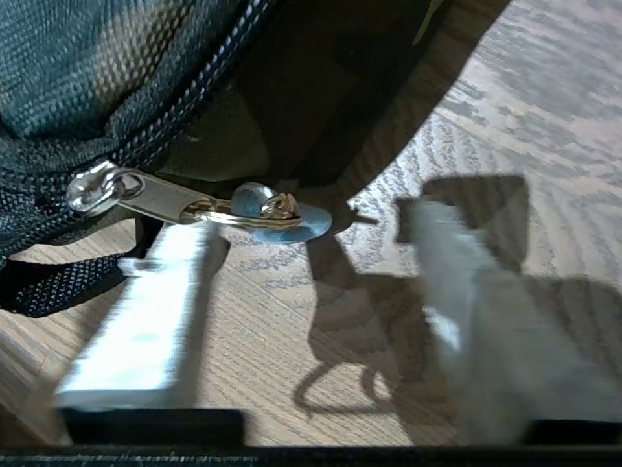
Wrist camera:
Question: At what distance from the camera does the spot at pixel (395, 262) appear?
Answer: around 25.2 cm

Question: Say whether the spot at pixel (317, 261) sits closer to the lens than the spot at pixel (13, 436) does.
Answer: yes

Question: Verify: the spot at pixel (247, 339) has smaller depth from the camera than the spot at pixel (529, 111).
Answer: no

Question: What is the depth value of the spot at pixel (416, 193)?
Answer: around 24.4 cm

